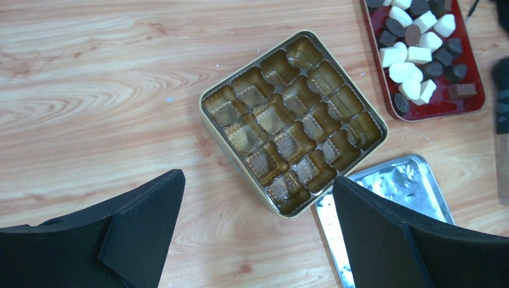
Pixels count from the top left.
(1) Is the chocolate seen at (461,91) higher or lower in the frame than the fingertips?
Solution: higher
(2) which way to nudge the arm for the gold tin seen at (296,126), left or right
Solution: right
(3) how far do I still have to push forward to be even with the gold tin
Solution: around 0.154 metres
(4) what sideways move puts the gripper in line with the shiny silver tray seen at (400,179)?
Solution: right by 0.206 metres
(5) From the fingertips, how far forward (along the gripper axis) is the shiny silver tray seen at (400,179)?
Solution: around 0.128 metres
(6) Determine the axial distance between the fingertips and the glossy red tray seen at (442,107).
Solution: around 0.234 metres
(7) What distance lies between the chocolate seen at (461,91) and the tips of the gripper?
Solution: around 0.416 metres
